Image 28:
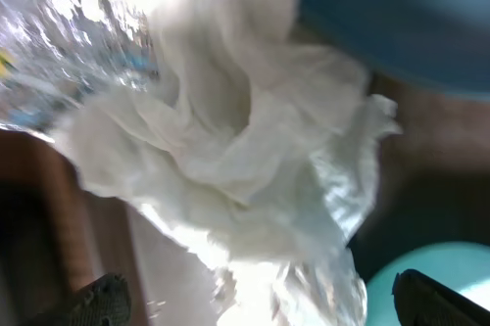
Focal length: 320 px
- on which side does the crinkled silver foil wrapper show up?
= left
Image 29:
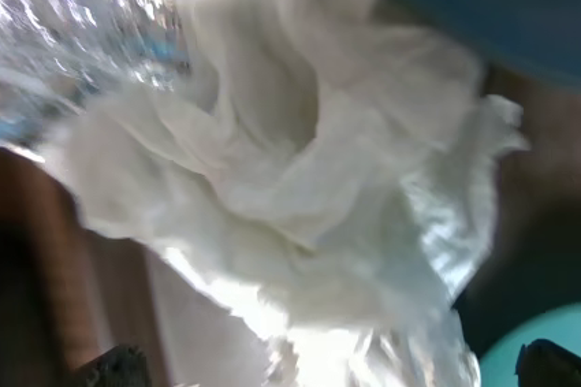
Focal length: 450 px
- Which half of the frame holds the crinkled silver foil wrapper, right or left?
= left
